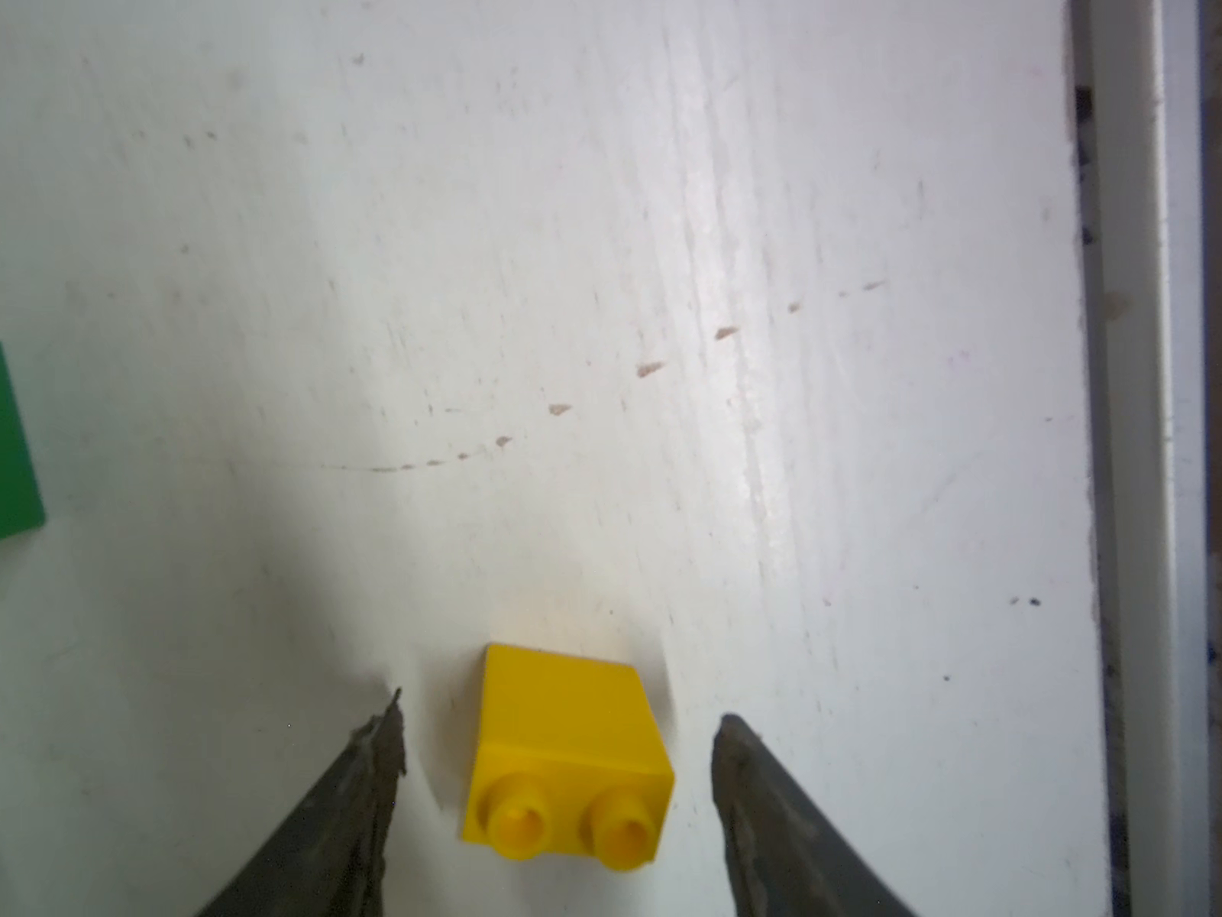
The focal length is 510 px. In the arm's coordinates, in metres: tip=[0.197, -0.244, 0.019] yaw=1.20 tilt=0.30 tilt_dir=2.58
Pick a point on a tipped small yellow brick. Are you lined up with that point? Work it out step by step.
Tipped small yellow brick: pixel (569, 755)
Where the gripper would land: (560, 743)
Error right in the picture ≈ 0.000 m
Error up in the picture ≈ 0.011 m, ignoring height (the point only appears below the landing spot because of the viewpoint)
Picture right, in the arm's axes = (cos(yaw), sin(yaw)) = (cos(1.20), sin(1.20)) = (0.362, 0.932)
Picture up, in the arm's axes = (-sin(yaw), cos(yaw)) = (-0.932, 0.362)
Move = error right × picture right + error up × picture up = 0.000 × (0.362, 0.932) + 0.011 × (-0.932, 0.362) = (-0.010, 0.004) m
Goal = tip + move = (0.197, -0.244) + (-0.010, 0.004) = (0.187, -0.240) m
Length of the move = √((-0.010)² + 0.004²) = 0.011 m
Lined up (within 0.02 m)? 0.011 < 0.02, so yes
